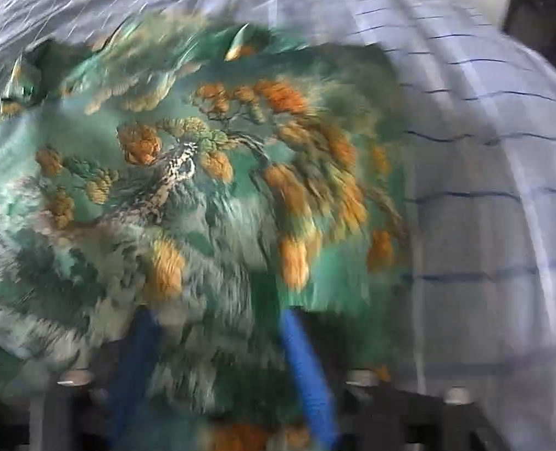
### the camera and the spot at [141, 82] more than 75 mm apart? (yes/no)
yes

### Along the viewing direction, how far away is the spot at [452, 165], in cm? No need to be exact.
20 cm

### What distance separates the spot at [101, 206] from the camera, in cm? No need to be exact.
14 cm

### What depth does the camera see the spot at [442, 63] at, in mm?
262 mm

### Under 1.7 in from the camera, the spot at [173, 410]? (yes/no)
no

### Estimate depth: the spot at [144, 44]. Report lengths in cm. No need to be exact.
24 cm

